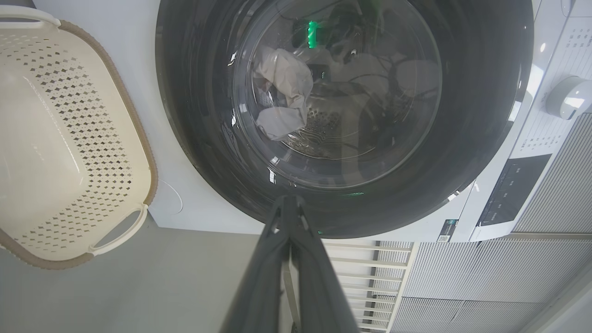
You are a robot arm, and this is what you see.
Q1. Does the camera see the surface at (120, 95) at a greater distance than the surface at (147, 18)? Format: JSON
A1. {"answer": true}

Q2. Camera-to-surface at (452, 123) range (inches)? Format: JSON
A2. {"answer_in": 11.1}

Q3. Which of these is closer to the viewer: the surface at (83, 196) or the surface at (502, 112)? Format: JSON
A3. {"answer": "surface at (502, 112)"}

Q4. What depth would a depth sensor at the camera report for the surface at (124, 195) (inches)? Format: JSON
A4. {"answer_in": 15.0}

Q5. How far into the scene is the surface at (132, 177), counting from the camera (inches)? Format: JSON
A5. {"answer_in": 15.3}

